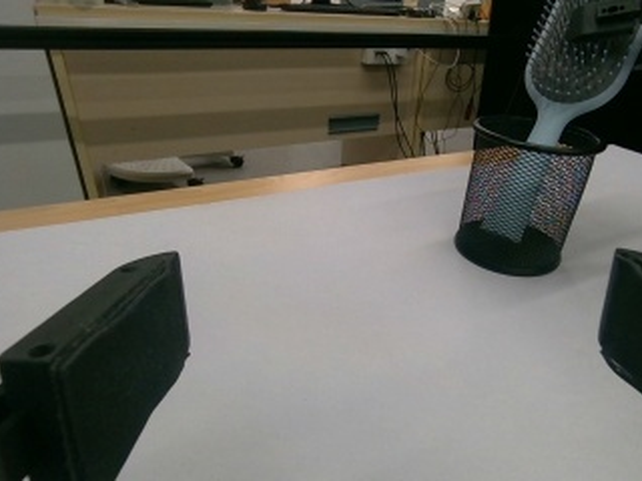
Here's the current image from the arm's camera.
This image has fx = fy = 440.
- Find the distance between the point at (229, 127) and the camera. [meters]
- About 1.427 meters from the camera.
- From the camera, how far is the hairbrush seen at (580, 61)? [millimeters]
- It's roughly 302 millimeters from the lens.
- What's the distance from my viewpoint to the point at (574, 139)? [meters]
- Somewhere near 0.309 meters.
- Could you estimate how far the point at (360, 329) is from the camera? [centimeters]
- Close to 25.8 centimeters.
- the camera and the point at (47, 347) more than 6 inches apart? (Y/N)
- N
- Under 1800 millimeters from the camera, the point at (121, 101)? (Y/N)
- Y
